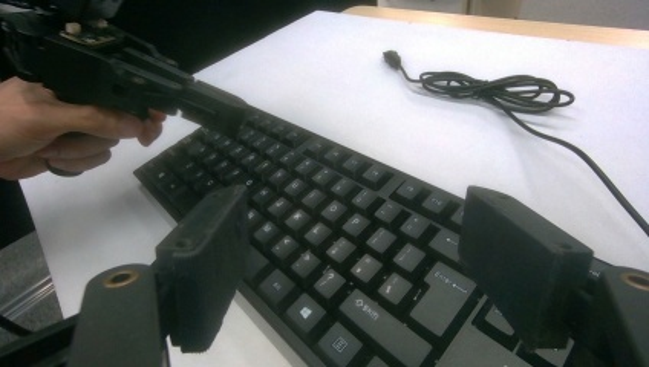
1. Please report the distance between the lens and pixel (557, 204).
The camera is 0.208 m from pixel (557, 204).
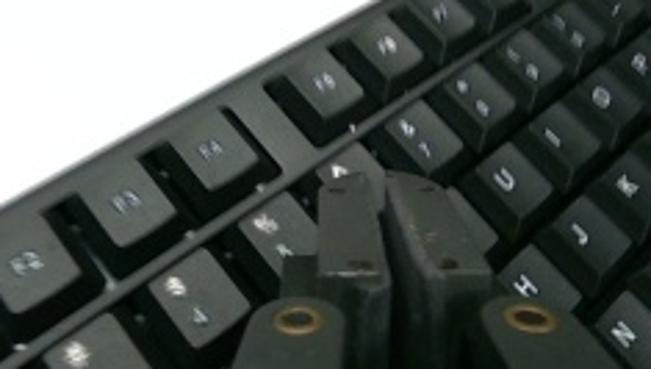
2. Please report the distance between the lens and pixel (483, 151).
The camera is 0.133 m from pixel (483, 151).
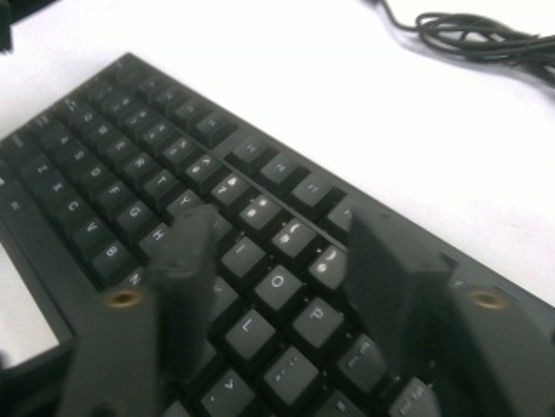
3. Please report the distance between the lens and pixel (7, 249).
The camera is 0.169 m from pixel (7, 249).
